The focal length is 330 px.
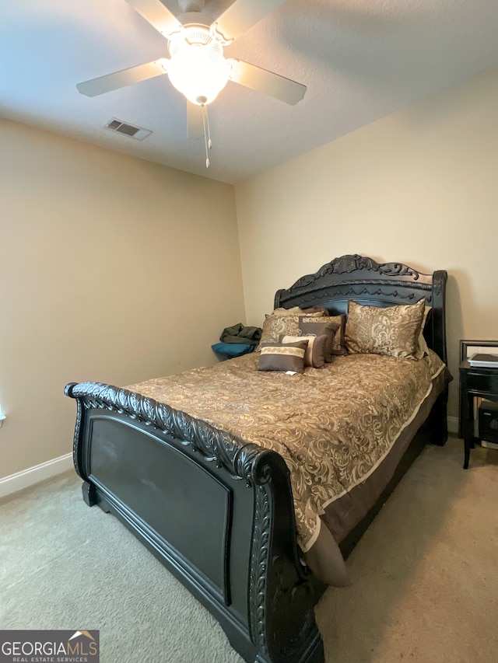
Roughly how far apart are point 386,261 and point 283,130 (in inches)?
55.3

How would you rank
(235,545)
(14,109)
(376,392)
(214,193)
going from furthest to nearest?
(214,193), (14,109), (376,392), (235,545)

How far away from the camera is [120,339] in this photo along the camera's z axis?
3018 mm

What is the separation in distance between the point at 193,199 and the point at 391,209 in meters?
1.99

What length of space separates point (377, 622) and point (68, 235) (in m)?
3.06

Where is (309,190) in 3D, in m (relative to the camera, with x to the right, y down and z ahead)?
(0.60, -1.40, 3.33)

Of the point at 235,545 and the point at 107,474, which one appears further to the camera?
the point at 107,474

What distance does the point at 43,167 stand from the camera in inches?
100

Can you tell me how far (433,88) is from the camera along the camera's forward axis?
242 cm

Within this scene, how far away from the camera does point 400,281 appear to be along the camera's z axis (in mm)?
2742

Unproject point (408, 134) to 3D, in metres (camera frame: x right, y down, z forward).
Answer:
(1.27, -1.57, 2.66)

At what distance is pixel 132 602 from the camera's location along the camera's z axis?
1.47 metres

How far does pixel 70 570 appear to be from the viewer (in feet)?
5.50

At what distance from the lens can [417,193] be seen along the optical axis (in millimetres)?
2670

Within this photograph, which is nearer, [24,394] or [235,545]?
[235,545]

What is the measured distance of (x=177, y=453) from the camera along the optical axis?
4.46ft

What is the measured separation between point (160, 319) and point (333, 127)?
231cm

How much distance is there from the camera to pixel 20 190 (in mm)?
2451

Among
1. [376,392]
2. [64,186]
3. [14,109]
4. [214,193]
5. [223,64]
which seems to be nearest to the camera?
[223,64]

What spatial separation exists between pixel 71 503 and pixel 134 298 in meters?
1.69

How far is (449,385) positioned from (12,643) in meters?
3.01

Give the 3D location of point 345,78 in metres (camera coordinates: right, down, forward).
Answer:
(0.62, -1.64, 2.16)

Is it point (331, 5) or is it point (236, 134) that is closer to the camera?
point (331, 5)
